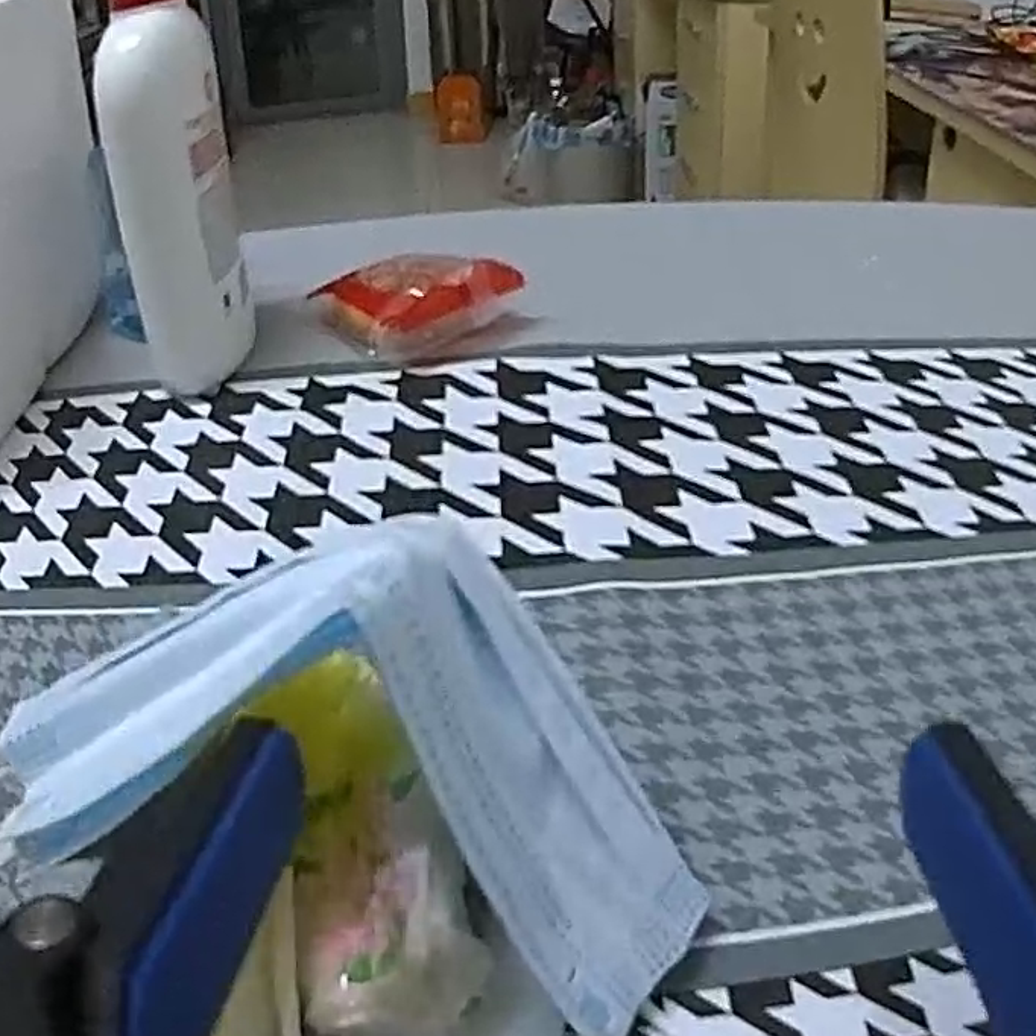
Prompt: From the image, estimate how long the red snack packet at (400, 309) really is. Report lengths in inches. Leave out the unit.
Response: 2.9

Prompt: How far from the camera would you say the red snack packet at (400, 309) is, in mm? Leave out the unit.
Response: 339

